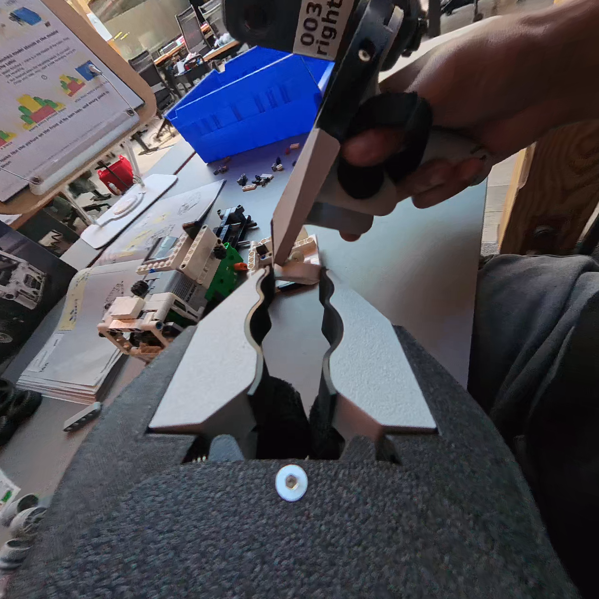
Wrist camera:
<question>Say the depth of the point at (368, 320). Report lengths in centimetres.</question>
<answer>Somewhere near 9.9cm.</answer>
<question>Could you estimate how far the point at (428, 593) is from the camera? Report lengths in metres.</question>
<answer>The camera is 0.038m from the point at (428, 593).</answer>
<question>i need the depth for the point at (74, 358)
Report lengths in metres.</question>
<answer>It's 0.315m away.</answer>
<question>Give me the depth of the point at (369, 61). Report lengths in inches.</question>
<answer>Around 4.6in.</answer>
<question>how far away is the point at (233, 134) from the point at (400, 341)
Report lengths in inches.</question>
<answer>Close to 20.5in.</answer>
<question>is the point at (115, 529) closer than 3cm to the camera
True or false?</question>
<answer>false</answer>
